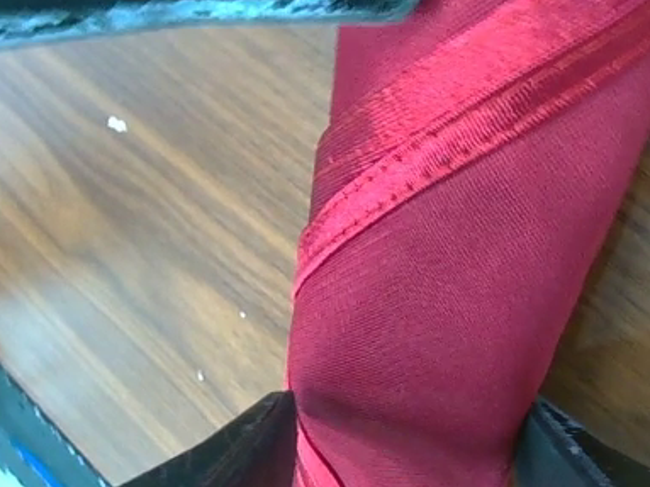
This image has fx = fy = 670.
Gripper needs to go left or right to reach the bright red cloth napkin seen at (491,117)? Reply in plain English.
Answer: To bring the tool in line with the bright red cloth napkin, nudge it right.
How far away does the bright red cloth napkin sit from the point where this was shot? Reply in plain English.
Answer: The bright red cloth napkin sits 9.8 centimetres from the camera.
